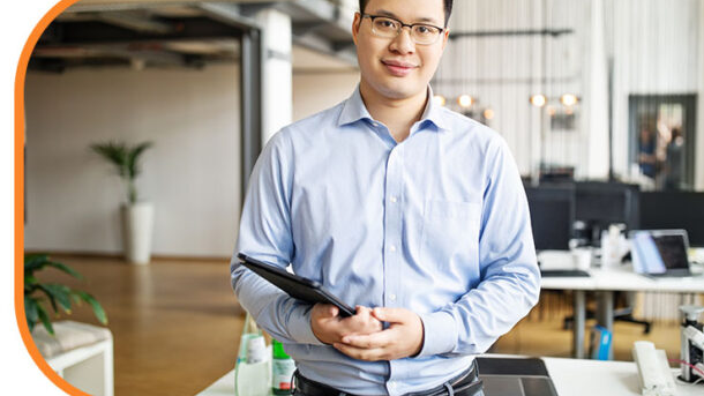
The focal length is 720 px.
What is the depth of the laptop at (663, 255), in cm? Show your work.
Opposite edges: (630, 252), (688, 252)
True span ≈ 32.7 cm
Apparent span = 688 - 630 = 58 px
Depth = focal length * true span / apparent span = 720 * 32.7 / 58 = 405.9 cm
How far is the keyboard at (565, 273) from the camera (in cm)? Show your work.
Opposite edges: (540, 273), (589, 273)
True span ≈ 27.2 cm
Apparent span = 589 - 540 = 49 px
Depth = focal length * true span / apparent span = 720 * 27.2 / 49 = 399.7 cm
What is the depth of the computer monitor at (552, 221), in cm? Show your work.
Opposite edges: (549, 184), (549, 250)
True span ≈ 38.6 cm
Apparent span = 250 - 184 = 66 px
Depth = focal length * true span / apparent span = 720 * 38.6 / 66 = 421.1 cm
